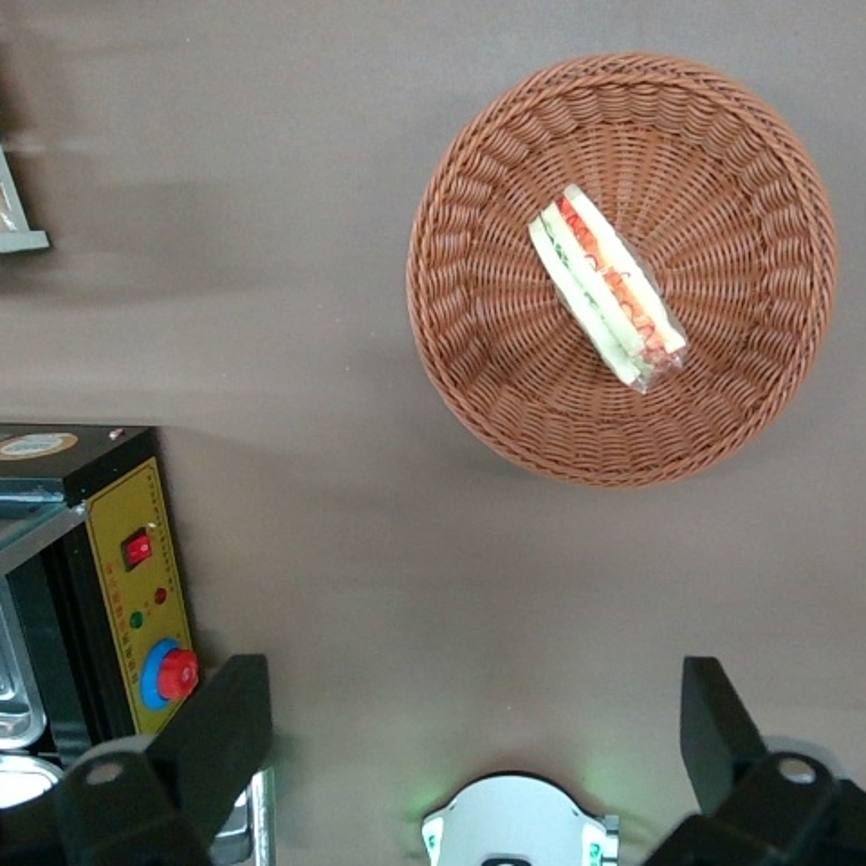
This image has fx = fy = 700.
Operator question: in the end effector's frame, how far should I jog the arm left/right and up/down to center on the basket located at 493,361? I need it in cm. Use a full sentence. Aligning the claw with the basket located at 493,361 in the gripper's own frame takes 1.7 cm to the left and 5.0 cm up.
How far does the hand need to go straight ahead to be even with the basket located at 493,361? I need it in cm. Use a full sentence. For the fingertips to be even with the basket located at 493,361, the arm must advance 39.8 cm.
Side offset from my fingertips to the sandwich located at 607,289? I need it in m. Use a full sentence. The left/right displacement of the sandwich located at 607,289 relative to the tool tip is 0.060 m to the right.
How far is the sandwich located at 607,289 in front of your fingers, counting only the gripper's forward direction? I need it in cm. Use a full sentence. Along the tool axis, the sandwich located at 607,289 sits beyond the tool tip by 30.1 cm.
